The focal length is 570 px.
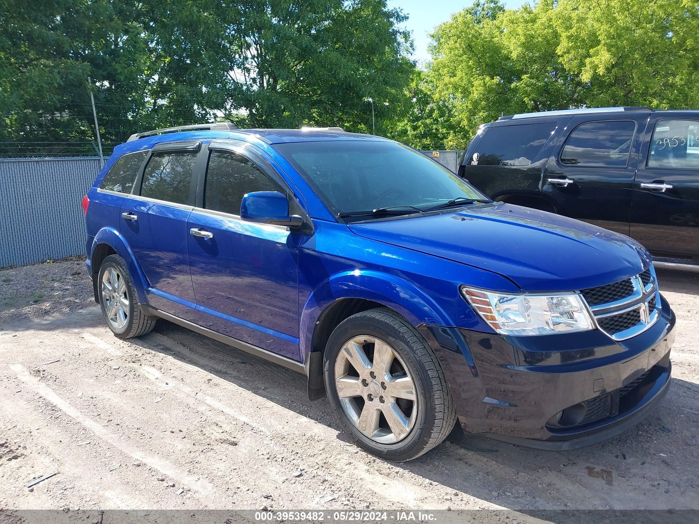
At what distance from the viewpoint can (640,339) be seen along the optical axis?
289 cm

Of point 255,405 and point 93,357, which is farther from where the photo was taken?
point 93,357

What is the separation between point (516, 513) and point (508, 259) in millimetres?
1203

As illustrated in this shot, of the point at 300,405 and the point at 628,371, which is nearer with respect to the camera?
the point at 628,371

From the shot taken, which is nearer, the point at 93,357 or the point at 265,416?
the point at 265,416

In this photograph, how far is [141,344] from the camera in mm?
5242

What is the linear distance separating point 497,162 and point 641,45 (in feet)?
68.8

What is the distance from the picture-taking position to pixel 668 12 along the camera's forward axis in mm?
23094

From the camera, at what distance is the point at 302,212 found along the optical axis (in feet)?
11.5

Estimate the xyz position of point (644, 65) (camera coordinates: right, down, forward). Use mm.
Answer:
(12556, -8376, 24188)

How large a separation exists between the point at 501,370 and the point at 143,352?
11.4 feet

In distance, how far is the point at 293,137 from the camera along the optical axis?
4086 millimetres

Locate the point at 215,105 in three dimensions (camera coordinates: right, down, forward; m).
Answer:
(-3.96, -4.61, 16.78)

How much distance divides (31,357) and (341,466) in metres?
3.39

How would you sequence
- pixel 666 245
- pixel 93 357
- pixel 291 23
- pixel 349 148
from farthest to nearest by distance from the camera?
pixel 291 23
pixel 666 245
pixel 93 357
pixel 349 148

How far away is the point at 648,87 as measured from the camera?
966 inches

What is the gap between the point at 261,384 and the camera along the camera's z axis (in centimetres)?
425

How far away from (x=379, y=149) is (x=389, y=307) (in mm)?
1731

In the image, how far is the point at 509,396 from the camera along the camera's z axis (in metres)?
2.64

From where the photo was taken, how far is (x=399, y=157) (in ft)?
14.2

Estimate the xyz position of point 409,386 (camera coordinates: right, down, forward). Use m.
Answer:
(0.30, 0.64, 2.91)

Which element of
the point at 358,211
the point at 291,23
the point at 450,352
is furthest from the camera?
the point at 291,23

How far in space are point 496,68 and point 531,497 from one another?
105 ft
